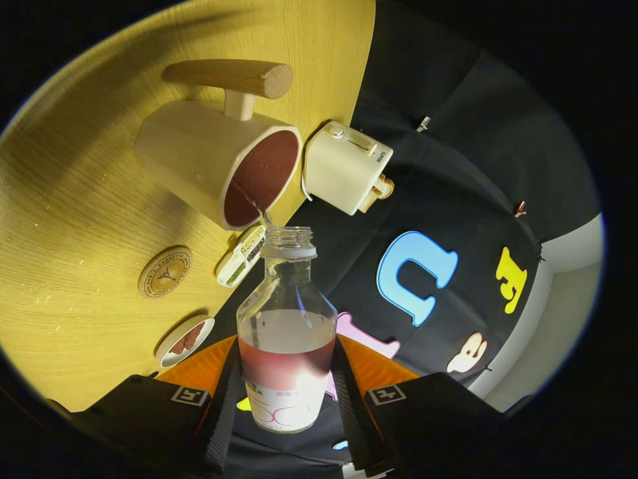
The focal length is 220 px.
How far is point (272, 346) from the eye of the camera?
0.10 meters

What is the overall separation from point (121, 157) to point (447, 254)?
0.92 metres

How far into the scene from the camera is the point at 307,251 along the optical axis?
4.15 inches

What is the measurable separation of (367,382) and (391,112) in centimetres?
108.3

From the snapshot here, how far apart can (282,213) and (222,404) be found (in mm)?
540

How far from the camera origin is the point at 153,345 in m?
0.24

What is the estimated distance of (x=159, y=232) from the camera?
170 mm

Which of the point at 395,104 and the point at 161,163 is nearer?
the point at 161,163

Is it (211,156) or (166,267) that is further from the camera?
(166,267)

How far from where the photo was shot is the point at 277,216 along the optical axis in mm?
550

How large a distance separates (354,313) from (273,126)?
0.67 meters

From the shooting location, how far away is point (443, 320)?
68.6cm

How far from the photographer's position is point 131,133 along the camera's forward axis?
82 mm

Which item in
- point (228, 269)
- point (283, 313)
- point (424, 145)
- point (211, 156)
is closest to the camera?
point (211, 156)

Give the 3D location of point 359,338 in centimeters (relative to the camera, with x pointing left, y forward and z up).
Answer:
(-14.0, 63.3, -36.6)

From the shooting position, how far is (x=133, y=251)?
0.14m

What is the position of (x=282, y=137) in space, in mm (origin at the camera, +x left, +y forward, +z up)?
(19, 111, 67)

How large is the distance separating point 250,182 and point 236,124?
2.54 inches

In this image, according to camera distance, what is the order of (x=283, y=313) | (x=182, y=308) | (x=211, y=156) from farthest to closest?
(x=182, y=308) → (x=283, y=313) → (x=211, y=156)

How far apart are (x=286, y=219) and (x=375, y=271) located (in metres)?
0.34

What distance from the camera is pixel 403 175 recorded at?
2.661 ft

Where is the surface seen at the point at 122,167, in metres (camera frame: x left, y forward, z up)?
(0.129, 0.093, 0.059)

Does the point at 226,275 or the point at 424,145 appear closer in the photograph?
the point at 226,275
